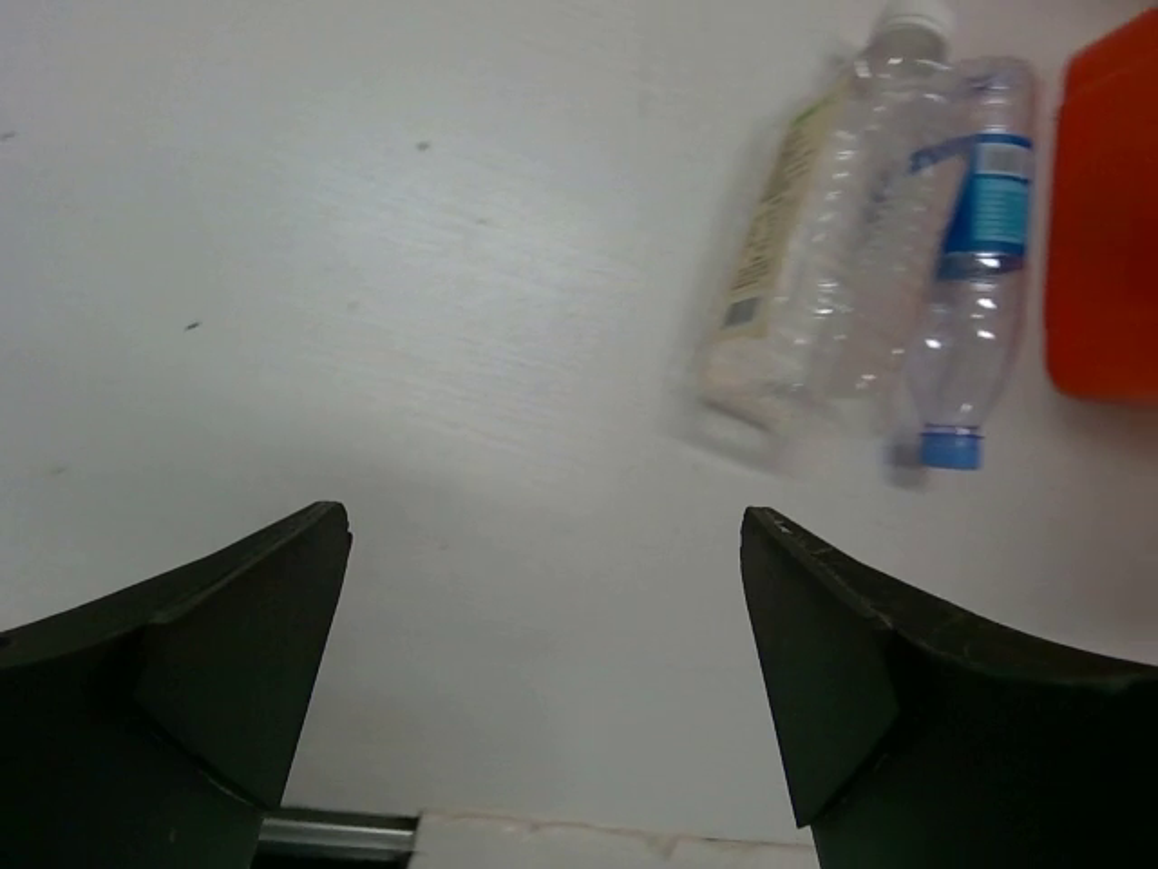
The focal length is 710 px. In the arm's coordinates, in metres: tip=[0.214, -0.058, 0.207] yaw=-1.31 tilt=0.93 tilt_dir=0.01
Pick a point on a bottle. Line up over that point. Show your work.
Bottle: at (963, 357)
Spot straight below the gripper: (427, 476)
Gap right in the image ≈ 0.288 m
Gap up in the image ≈ 0.064 m
Image right, in the arm's axes = (cos(yaw), sin(yaw)) = (cos(-1.31), sin(-1.31)) = (0.258, -0.966)
Image up, in the arm's axes = (-sin(yaw), cos(yaw)) = (0.966, 0.258)
Move = gap right × image right + gap up × image up = 0.288 × (0.258, -0.966) + 0.064 × (0.966, 0.258) = (0.136, -0.262) m
Goal = tip + move = (0.214, -0.058) + (0.136, -0.262) = (0.350, -0.320) m
Length of the move = √(0.136² + (-0.262)²) = 0.295 m
Lined up to begin with (within 0.02 m)? 0.295 ≥ 0.02, so no
